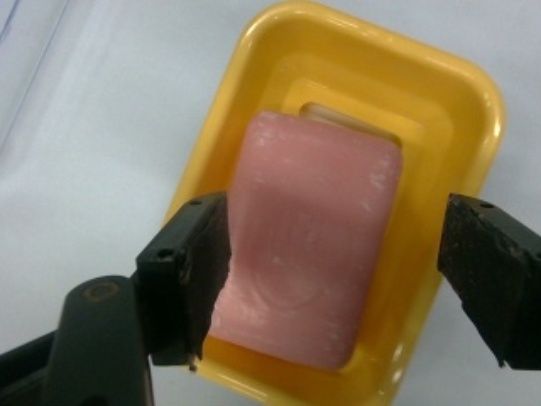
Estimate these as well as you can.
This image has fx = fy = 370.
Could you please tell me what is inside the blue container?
The container is yellow, not blue; it holds a pink block.
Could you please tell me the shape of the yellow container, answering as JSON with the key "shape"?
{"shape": "rectangular with rounded corners"}
Which object has the greater depth, the spot at pixel <154, 137> or the pink soap at <308, 246>? Answer in a sentence.
That's the spot at pixel <154, 137>.
Give the depth of the spot at pixel <315, 126> relative to the camera. Round it. Tell me briefly.
12 centimetres, roughly.
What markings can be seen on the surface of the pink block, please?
Whitish scuffs and specks
What is the true 3D distance from the pink soap at <308, 246> to the spot at pixel <218, 76>? Round it. Tell me briefly.
Around 9 centimetres.
More than 20 centimetres between the camera and the yellow dish at <457, 102>? (Y/N)
N
